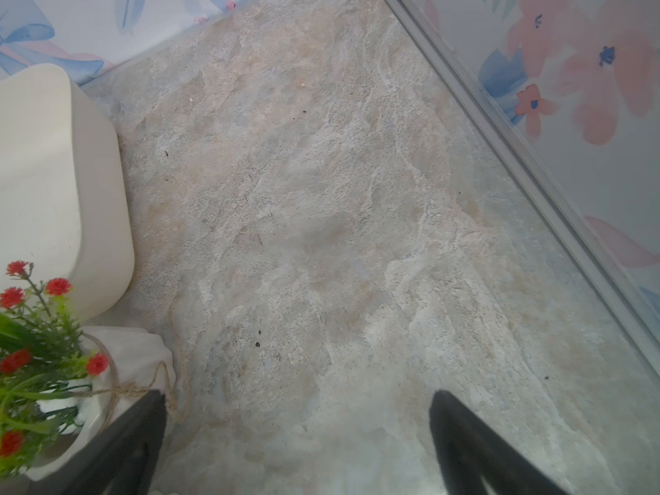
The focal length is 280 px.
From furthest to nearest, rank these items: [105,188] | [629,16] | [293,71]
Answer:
[293,71]
[105,188]
[629,16]

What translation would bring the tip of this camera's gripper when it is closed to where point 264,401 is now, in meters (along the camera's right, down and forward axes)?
(-0.053, 0.082, 0.158)

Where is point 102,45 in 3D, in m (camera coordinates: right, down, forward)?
(-0.339, -0.282, 0.382)

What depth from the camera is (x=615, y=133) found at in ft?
0.870

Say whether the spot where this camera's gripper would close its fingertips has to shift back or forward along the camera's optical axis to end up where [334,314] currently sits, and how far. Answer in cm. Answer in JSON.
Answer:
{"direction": "forward", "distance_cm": 17.6}

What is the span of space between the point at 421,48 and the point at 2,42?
0.555 metres

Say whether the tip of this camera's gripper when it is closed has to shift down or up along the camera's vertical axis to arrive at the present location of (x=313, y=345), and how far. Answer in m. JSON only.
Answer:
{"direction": "down", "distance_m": 0.036}

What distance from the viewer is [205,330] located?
272 millimetres

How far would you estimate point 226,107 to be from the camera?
1.139ft

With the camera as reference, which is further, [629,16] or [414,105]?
[414,105]

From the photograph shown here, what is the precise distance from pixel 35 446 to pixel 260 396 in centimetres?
15.6

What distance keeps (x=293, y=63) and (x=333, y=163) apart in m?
0.151

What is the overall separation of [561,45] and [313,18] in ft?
0.920

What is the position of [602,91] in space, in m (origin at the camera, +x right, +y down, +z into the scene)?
(0.228, -0.123, 0.261)

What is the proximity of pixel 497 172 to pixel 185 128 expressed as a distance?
0.365 m

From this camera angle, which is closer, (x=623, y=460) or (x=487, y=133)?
(x=623, y=460)

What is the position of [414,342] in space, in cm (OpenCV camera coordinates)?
(7.4, 8.1, 26.0)

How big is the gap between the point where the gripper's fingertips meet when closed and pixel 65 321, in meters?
0.162

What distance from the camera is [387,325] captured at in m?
0.266

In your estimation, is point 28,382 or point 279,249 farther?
point 279,249

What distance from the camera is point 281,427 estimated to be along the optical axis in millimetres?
247

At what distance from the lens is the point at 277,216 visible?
301mm

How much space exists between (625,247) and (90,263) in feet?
1.625

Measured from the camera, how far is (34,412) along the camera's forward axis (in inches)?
5.85

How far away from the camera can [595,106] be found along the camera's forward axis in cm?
27.0

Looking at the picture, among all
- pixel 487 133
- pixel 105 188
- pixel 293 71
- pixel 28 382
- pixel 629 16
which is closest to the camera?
pixel 28 382

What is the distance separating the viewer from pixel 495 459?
0.069 metres
